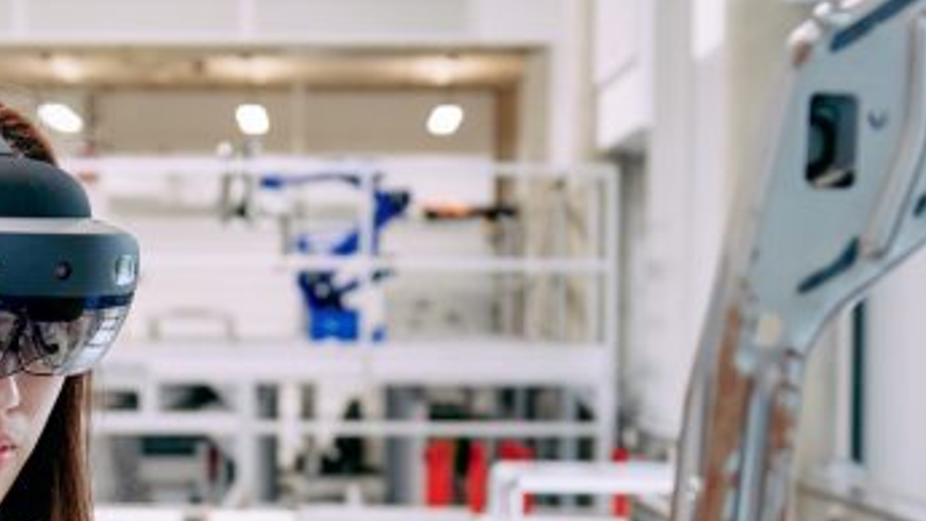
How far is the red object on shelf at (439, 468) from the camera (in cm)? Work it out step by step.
Opposite edges: (439, 437), (438, 507)
Actual size ≈ 33.4 cm
Size in pixels = √((439 - 438)² + (507 - 437)²) = 70 px
Focal length ≈ 1650 px
Distance = focal length × actual size / size in pixels = 1650 × 33.4 / 70 = 787.3 cm
